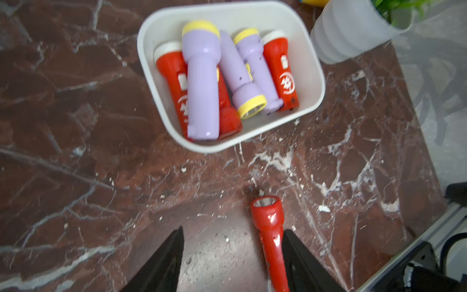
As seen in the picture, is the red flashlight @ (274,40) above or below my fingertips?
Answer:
The red flashlight @ (274,40) appears above the fingertips in the picture.
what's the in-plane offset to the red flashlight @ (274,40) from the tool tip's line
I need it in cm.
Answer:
Translate 6.8 centimetres right and 11.0 centimetres up.
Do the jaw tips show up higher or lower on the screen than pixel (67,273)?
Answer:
The jaw tips are higher in the shot.
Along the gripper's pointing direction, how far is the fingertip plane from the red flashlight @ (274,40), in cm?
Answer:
Around 23.9 centimetres to go.
